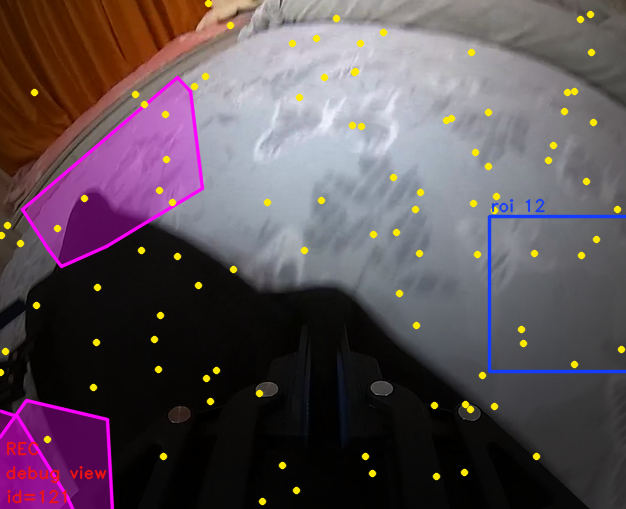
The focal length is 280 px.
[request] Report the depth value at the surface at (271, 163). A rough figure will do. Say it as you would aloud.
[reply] Two hundred forty-five millimetres.
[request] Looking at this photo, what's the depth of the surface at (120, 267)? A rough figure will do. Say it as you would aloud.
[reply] One hundred eighty-four millimetres.
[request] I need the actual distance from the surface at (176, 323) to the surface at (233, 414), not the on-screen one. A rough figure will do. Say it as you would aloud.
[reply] One hundred four millimetres.
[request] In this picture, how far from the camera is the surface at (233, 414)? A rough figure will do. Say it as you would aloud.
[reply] Sixty-six millimetres.
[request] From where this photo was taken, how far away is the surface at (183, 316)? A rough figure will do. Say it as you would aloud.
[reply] One hundred fifty-four millimetres.
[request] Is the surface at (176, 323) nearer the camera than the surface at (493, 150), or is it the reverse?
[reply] The surface at (176, 323).
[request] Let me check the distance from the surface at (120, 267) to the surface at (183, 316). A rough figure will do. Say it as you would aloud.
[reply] Eighty-three millimetres.
